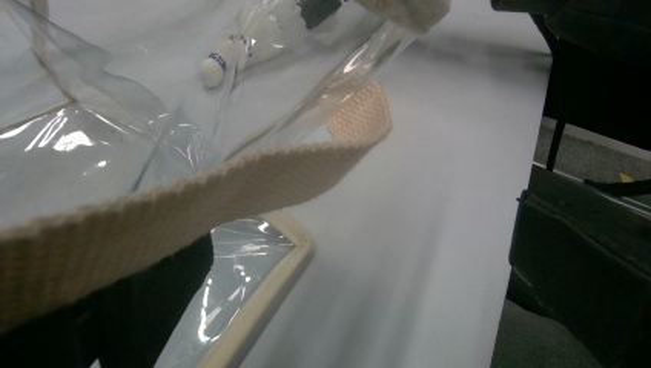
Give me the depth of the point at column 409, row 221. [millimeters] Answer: approximately 215 mm
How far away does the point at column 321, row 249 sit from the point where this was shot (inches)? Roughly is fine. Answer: approximately 8 in
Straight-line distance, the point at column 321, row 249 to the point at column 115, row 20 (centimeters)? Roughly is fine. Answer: approximately 35 cm
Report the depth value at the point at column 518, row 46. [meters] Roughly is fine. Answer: approximately 0.41 m
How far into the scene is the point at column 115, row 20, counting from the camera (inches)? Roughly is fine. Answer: approximately 14 in
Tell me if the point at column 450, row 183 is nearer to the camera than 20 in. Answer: yep
